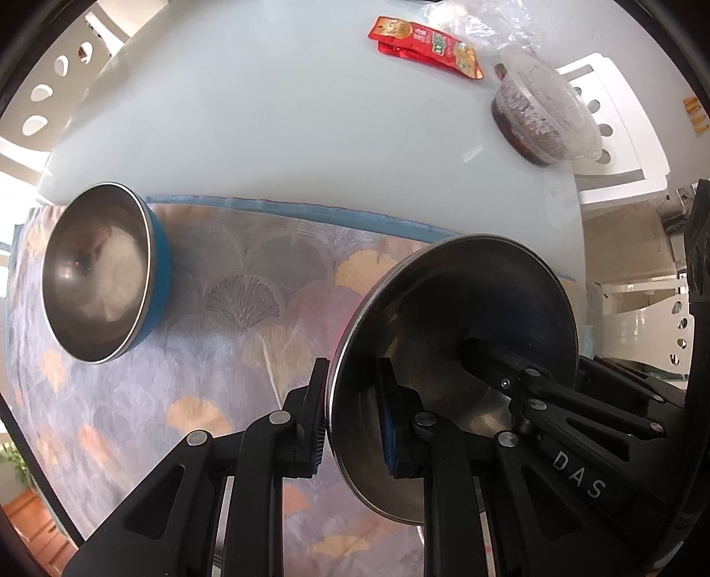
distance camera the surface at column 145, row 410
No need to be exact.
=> Around 16 cm.
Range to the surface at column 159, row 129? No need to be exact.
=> Approximately 18 cm.
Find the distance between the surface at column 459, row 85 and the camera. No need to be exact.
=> 25 cm or so.
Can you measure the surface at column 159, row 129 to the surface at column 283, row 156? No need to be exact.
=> Looks like 14 cm.
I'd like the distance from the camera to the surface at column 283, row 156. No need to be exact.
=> Estimated at 20 cm.
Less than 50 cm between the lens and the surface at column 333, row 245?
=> yes
